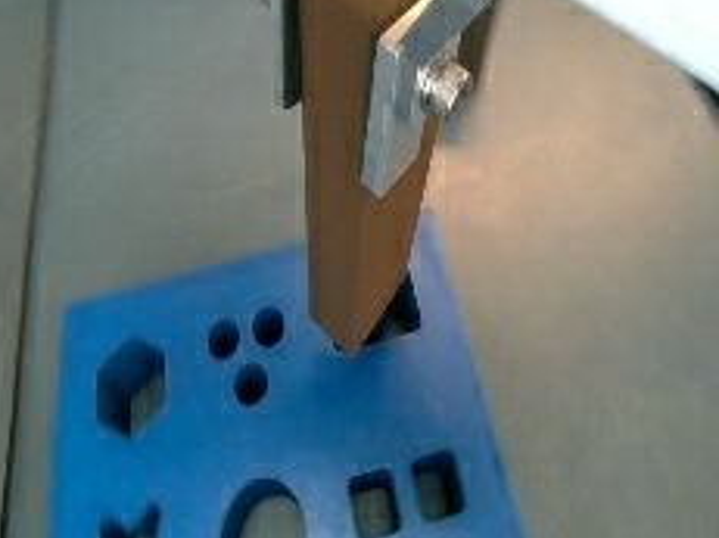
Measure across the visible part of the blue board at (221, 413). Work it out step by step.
Physical size: about 23.0 cm
Edge pixels: (60, 413), (487, 413)
Size in pixels = 487 - 60 = 427 px
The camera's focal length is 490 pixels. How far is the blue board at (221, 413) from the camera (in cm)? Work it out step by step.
Depth = focal length * physical size / size in pixels = 490 * 23.0 / 427 = 26.4 cm
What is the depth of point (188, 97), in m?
0.417
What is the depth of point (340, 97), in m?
0.143
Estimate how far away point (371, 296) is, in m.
0.224
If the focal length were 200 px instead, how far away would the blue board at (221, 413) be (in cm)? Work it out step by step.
Depth = focal length * physical size / size in pixels = 200 * 23.0 / 427 = 10.8 cm
